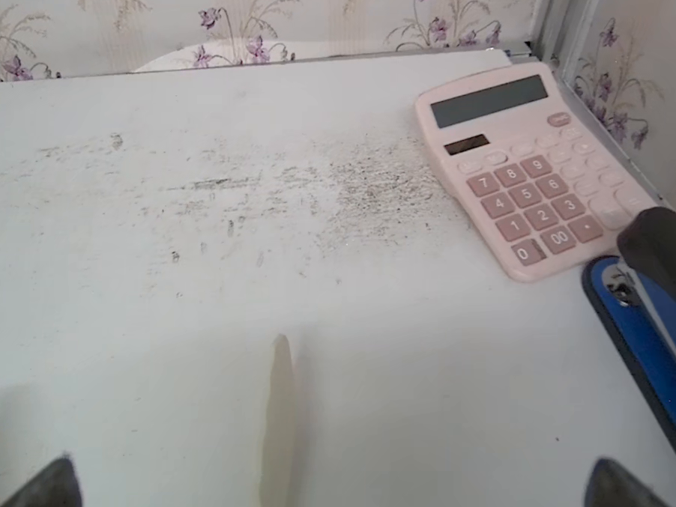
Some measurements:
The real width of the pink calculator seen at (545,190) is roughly 15.0 centimeters.
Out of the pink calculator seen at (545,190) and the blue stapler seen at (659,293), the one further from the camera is the pink calculator.
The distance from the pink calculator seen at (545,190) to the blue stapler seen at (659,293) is 9.8 centimeters.
